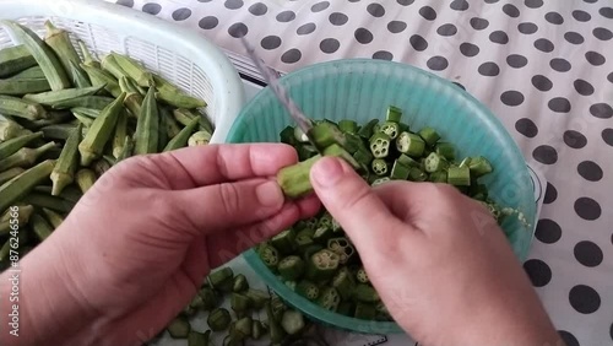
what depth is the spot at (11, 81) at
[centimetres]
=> roughly 90.8 centimetres
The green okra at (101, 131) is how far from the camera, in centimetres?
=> roughly 85.6 centimetres
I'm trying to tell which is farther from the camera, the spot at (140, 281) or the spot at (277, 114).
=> the spot at (277, 114)
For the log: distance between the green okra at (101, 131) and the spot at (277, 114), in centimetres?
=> roughly 16.6 centimetres
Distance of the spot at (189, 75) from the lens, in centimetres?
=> roughly 89.0 centimetres
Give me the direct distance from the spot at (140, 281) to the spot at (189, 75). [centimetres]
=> roughly 31.4 centimetres
